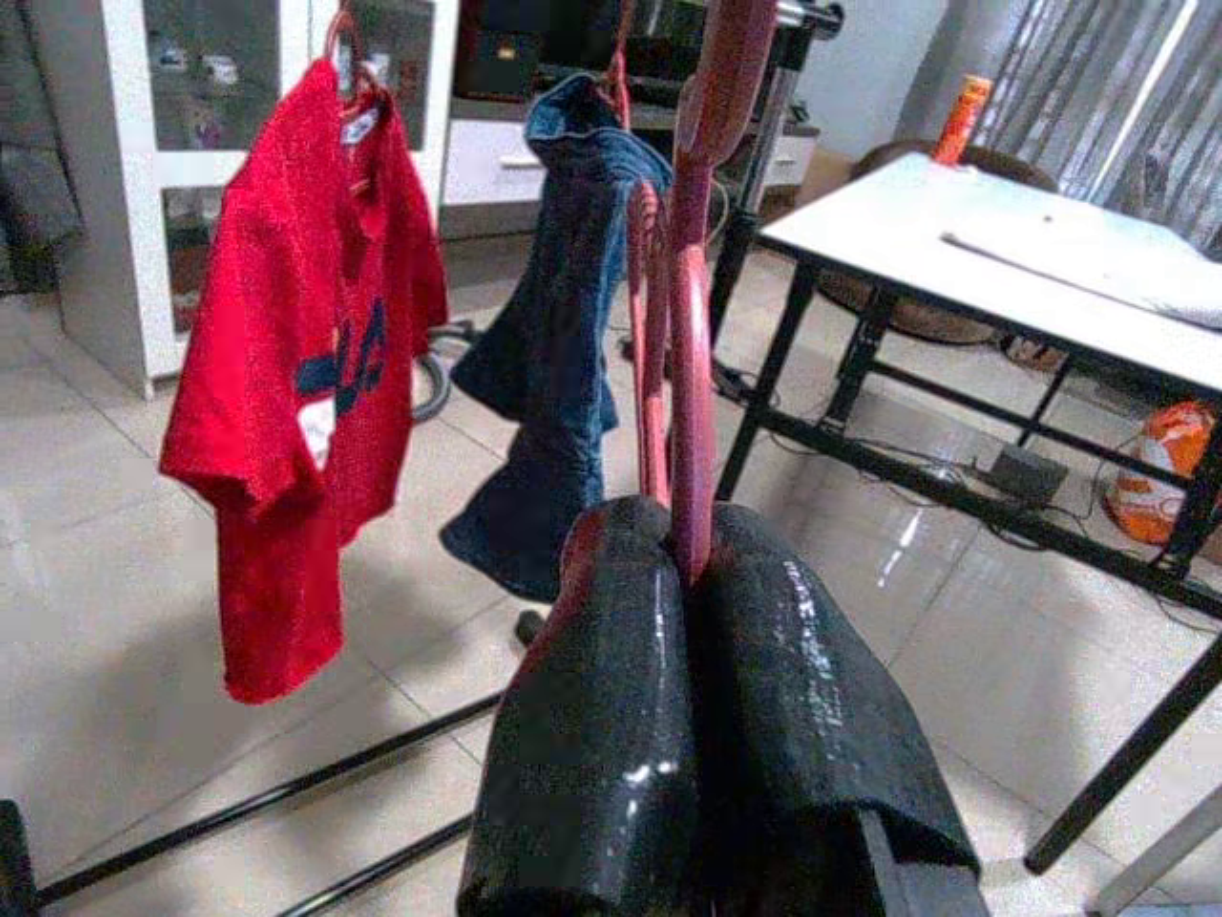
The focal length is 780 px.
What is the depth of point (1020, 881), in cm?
98.6
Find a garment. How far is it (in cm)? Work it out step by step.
Position in the image: (325, 291)
Endpoints: (229, 687), (364, 136)
Size in the image = √((364 - 229)² + (687 - 136)²) = 567 px
True size ≈ 40.0 cm
Depth = focal length · true size / size in the image = 780 · 40.0 / 567 = 55.0 cm
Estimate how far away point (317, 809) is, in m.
0.854
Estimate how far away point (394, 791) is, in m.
0.891
